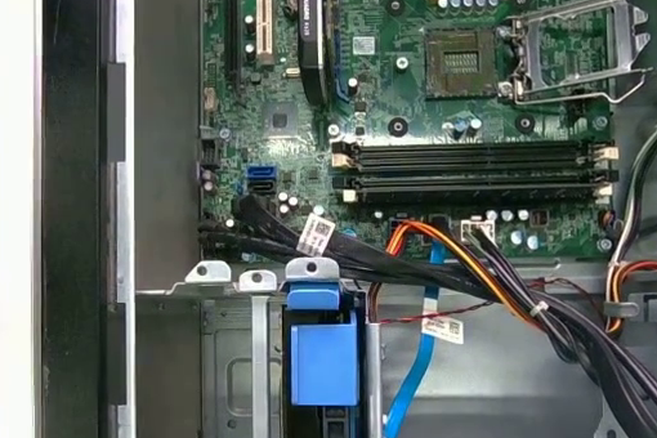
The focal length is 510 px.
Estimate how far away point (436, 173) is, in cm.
29.7
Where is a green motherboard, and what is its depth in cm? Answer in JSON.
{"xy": [409, 92], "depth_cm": 30.8}
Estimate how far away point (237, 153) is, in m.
0.313
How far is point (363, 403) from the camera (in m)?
0.176
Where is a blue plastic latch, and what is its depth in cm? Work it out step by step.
Pixel: (322, 349)
Edge pixels: (323, 324), (325, 404)
Size in pixels = √((325 − 323)² + (404 − 324)²) = 80 px
True size ≈ 2.6 cm
Depth = focal length × true size / size in pixels = 510 × 2.6 / 80 = 16.6 cm
